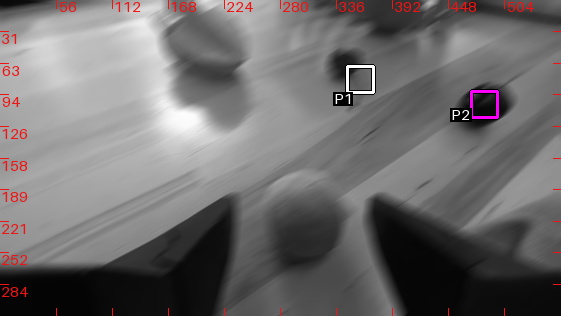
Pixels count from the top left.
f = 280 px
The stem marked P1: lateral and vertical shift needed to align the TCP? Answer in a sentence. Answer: Pointing the fingers straight at the stem marked P1 calls for a shift of 4.4 centimeters to the right and 4.1 centimeters up.
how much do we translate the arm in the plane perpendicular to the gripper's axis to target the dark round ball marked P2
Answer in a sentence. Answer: Aiming the tool tip at the dark round ball marked P2 without moving forward requires 10.6 centimeters to the right and 3.0 centimeters up.
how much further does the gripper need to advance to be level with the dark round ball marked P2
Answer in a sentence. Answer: To be level with the dark round ball marked P2, the gripper must still advance 6.8 centimeters.
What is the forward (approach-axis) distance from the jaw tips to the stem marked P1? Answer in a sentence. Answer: The remaining forward travel before the fingers are even with the stem marked P1 is 10.9 centimeters.
